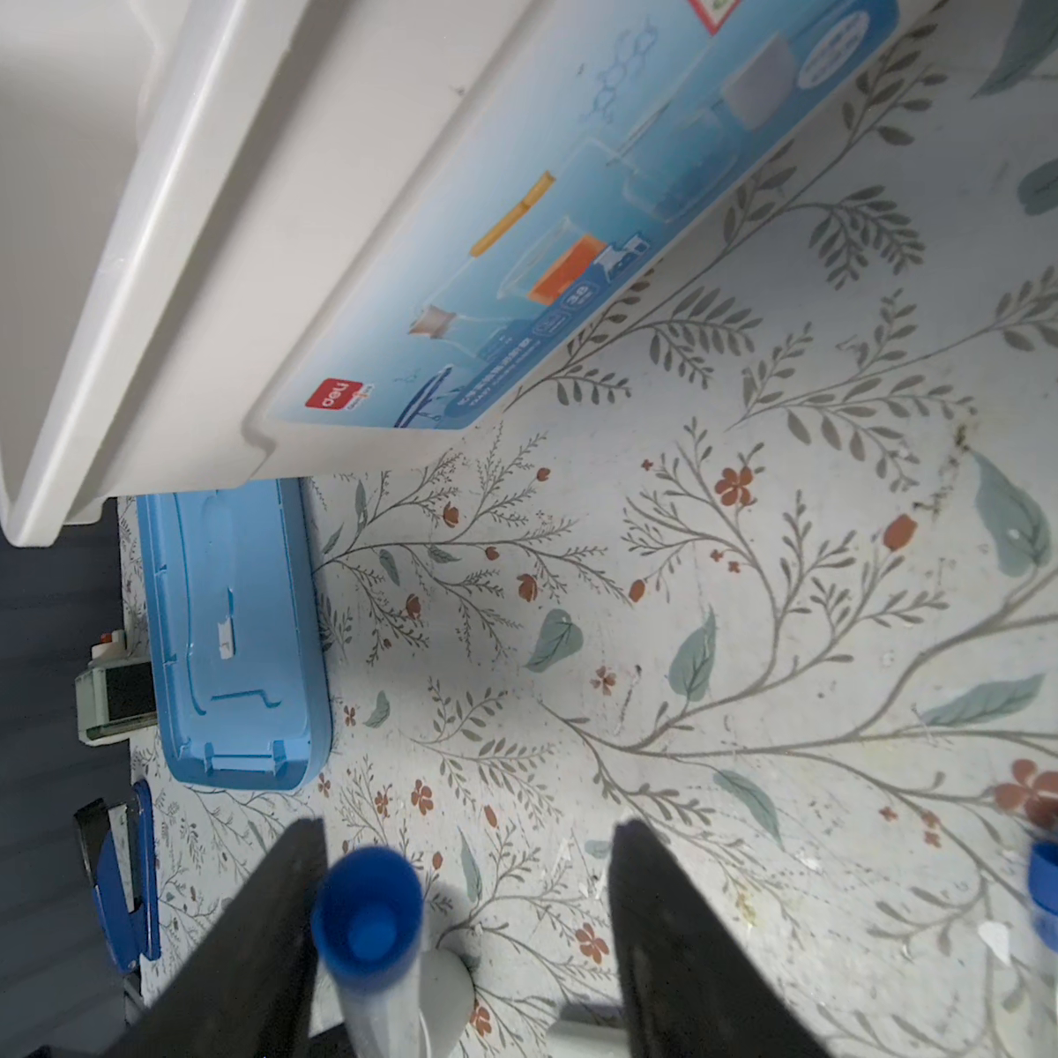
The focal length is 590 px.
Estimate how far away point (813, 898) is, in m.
0.19
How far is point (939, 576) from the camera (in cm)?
16.4
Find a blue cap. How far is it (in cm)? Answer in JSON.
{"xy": [368, 909], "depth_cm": 7.9}
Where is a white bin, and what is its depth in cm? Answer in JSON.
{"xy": [268, 192], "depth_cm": 11.6}
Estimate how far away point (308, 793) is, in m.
0.39
